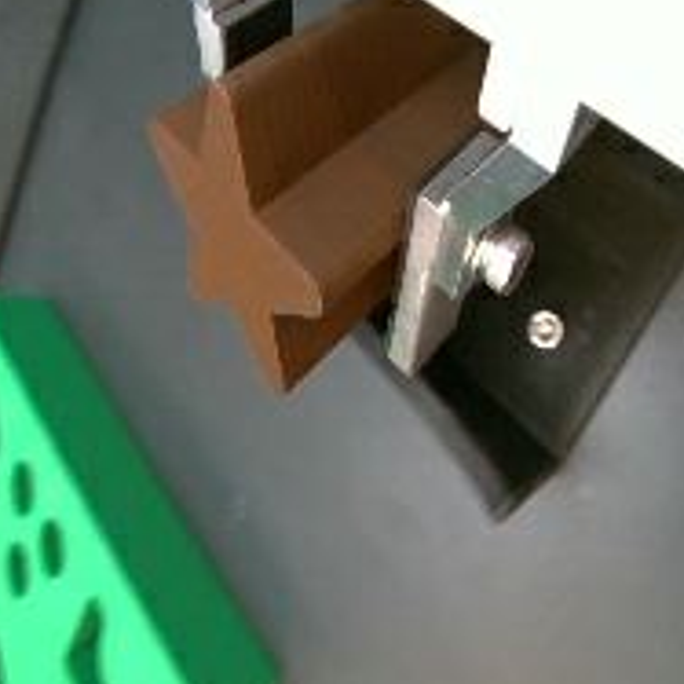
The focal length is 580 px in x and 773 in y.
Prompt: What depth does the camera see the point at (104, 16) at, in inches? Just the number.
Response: 12.8

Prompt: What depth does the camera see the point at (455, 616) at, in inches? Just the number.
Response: 8.6

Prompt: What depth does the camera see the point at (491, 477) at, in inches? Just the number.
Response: 5.7

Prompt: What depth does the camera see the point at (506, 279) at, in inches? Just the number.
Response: 4.4

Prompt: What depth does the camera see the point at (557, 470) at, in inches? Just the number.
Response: 8.0

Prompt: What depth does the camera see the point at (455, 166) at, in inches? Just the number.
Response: 4.4

